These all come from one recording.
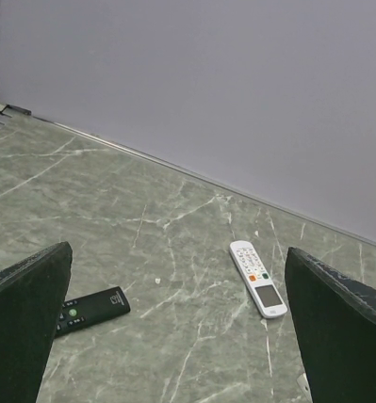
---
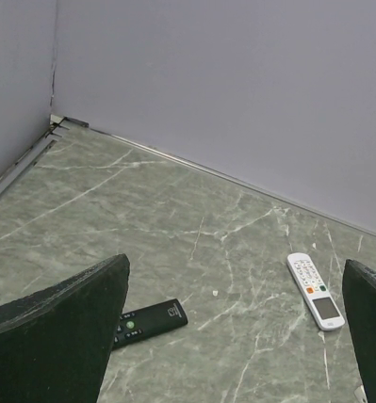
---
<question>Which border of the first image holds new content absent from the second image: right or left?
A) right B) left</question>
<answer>A</answer>
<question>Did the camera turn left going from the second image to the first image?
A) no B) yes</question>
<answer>A</answer>
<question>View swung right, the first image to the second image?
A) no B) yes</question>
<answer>A</answer>
